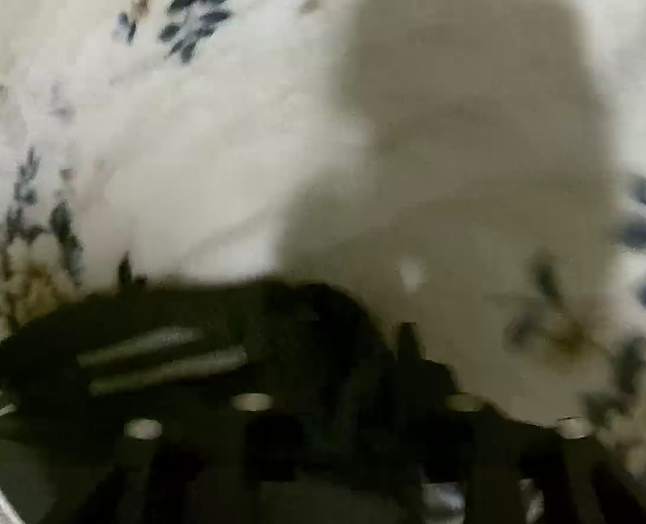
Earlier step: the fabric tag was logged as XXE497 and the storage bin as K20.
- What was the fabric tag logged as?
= The fabric tag was logged as XXE497.
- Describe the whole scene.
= A pale cloth printed with dark leaves and brownish flowers fills most of the blurry view. Black gripper parts with small shiny spots run along the bottom, and a broad shadow falls across the cloth.
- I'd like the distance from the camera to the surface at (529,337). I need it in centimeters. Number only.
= 12
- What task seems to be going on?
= The gripper seems to be held over or moved near a floral cloth, but the exact task isn't clear.
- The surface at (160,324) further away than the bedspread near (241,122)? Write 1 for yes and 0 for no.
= 1
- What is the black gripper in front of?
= The black gripper is in front of a pale fabric with a floral pattern.
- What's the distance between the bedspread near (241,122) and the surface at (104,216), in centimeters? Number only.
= 8
